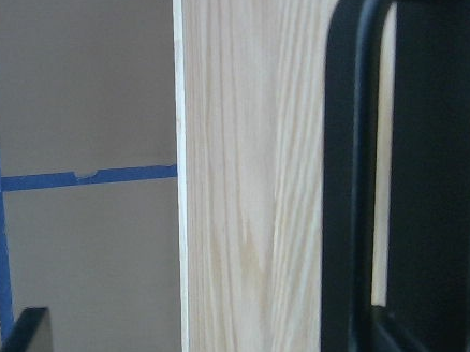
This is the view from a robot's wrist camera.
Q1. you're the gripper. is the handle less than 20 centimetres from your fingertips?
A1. yes

